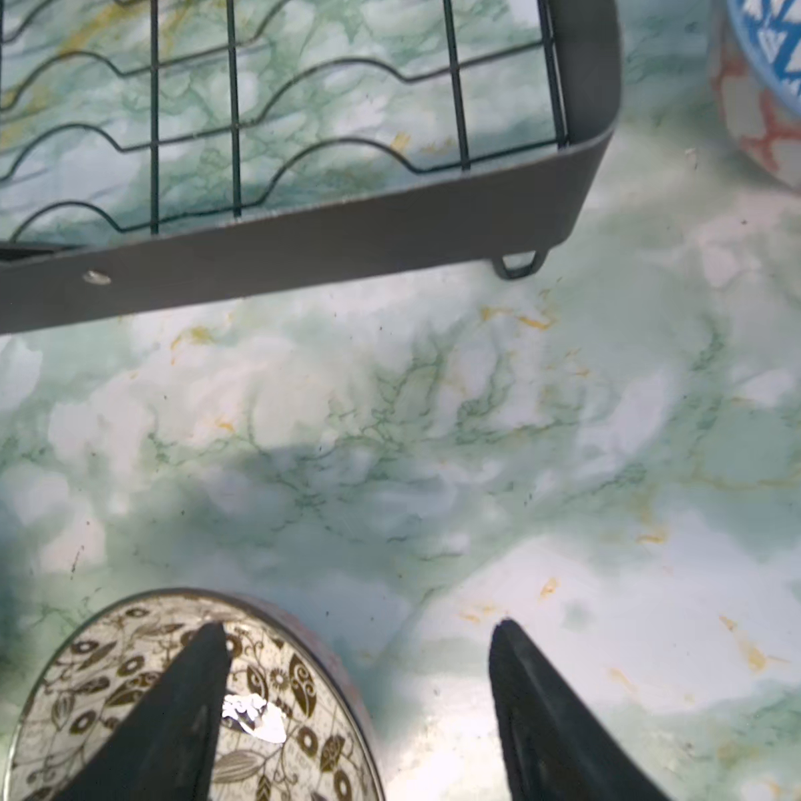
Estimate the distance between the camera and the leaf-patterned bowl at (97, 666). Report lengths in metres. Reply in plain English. Somewhere near 0.146 m.
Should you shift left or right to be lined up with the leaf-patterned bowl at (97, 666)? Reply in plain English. Left, judging by the image.
